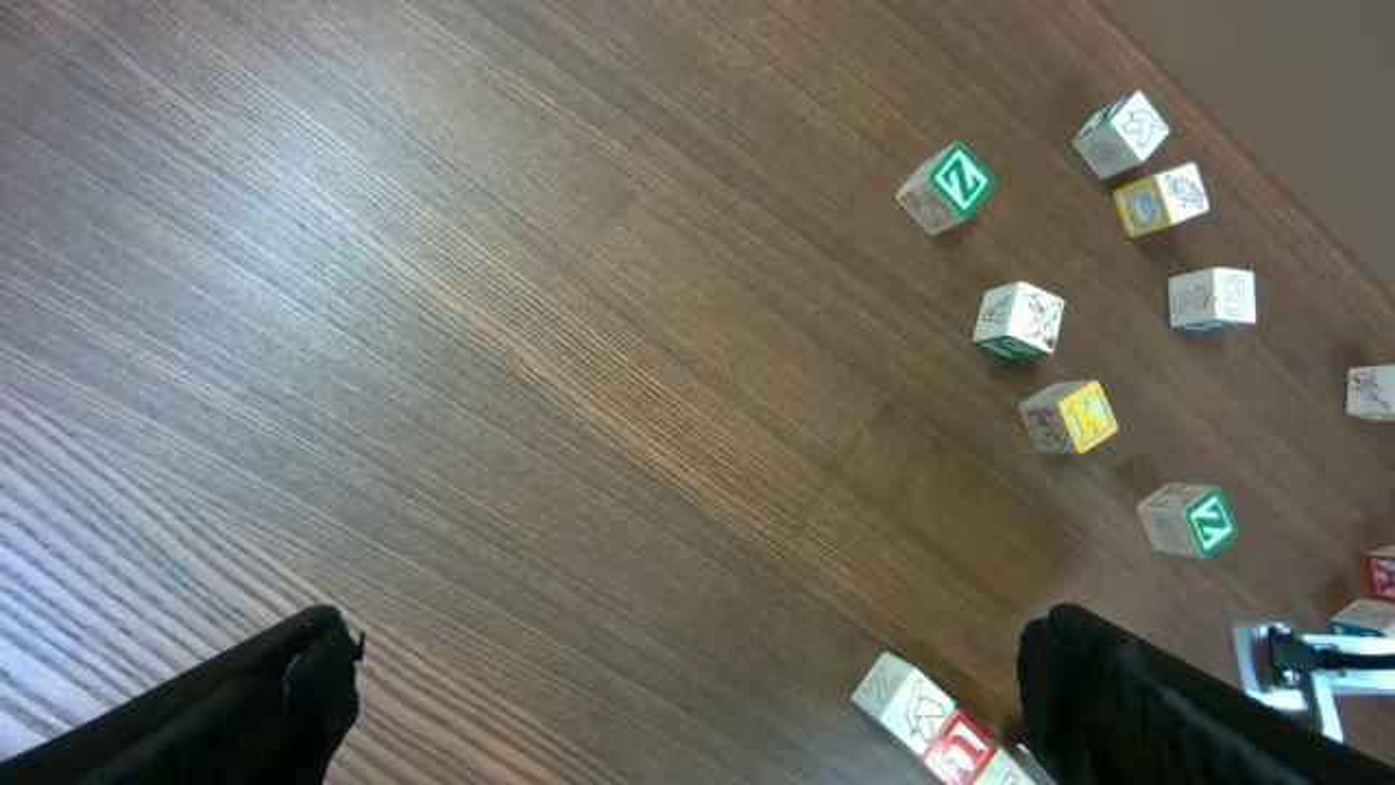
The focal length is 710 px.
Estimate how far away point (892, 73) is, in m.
0.38
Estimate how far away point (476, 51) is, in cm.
32.4
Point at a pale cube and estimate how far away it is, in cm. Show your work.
Position in the image: (1019, 312)
Opposite edges: (982, 310), (1057, 332)
Span in the image = √((1057 - 982)² + (332 - 310)²) = 78 px
Actual span ≈ 3.8 cm
Depth = focal length × actual span / span in the image = 710 × 3.8 / 78 = 34.6 cm
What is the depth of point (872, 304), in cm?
36.9
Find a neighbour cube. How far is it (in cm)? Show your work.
Position in the image: (1125, 129)
Opposite edges: (1102, 109), (1141, 162)
Span in the image = √((1141 - 1102)² + (162 - 109)²) = 66 px
Actual span ≈ 3.6 cm
Depth = focal length × actual span / span in the image = 710 × 3.6 / 66 = 38.7 cm
